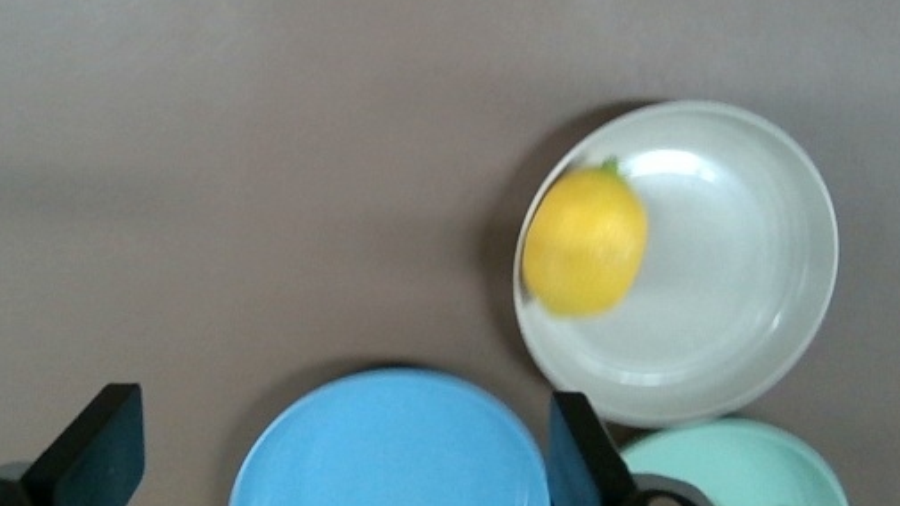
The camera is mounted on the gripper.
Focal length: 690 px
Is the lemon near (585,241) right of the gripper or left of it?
right

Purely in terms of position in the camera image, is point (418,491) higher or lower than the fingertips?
lower

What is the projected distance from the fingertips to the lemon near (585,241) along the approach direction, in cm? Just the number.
20.3

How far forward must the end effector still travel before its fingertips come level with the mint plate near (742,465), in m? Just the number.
0.279

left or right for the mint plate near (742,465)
right

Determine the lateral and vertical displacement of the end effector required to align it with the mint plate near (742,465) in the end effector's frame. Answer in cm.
right: 24.4, then down: 16.5

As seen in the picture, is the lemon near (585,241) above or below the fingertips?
above

